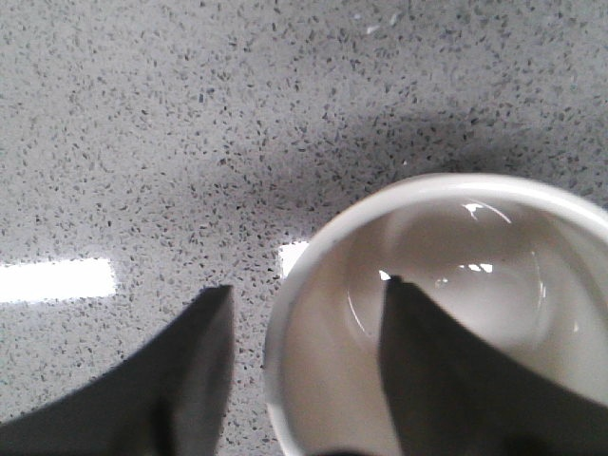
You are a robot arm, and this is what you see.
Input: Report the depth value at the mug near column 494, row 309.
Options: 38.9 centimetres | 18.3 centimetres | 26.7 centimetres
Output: 18.3 centimetres
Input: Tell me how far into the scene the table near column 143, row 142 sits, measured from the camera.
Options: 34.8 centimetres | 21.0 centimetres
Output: 21.0 centimetres
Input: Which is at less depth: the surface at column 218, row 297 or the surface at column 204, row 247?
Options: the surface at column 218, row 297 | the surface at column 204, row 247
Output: the surface at column 218, row 297
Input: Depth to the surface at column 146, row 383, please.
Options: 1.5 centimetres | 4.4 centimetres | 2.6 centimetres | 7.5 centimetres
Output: 7.5 centimetres
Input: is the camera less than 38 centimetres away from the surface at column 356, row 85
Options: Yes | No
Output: Yes
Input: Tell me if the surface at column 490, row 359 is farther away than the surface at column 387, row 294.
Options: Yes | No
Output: No
